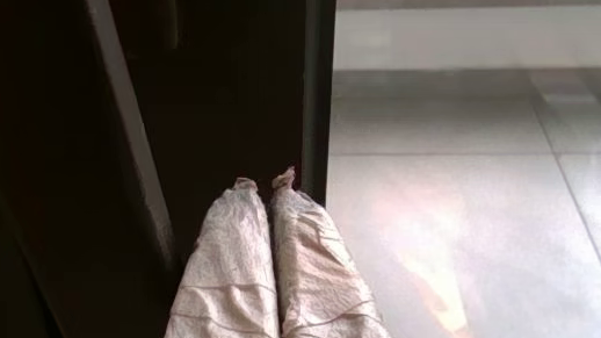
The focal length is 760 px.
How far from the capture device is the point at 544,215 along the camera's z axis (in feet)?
5.441

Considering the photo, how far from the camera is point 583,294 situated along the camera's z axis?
1.498 meters

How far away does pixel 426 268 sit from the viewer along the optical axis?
5.060ft

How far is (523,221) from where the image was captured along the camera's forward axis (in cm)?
164.5

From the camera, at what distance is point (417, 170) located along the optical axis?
5.783 feet

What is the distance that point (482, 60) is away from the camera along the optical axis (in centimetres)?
197.7

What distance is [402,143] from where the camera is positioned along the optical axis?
5.953ft

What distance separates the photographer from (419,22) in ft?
6.239
